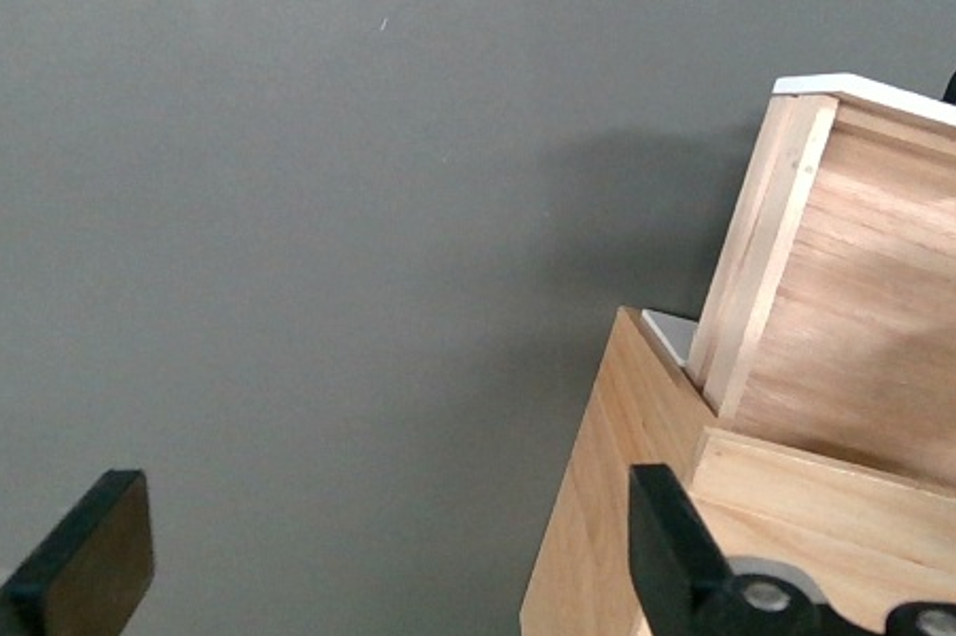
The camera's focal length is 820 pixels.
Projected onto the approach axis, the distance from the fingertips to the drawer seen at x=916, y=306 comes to 29.4 centimeters.
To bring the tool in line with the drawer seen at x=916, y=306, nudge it right.
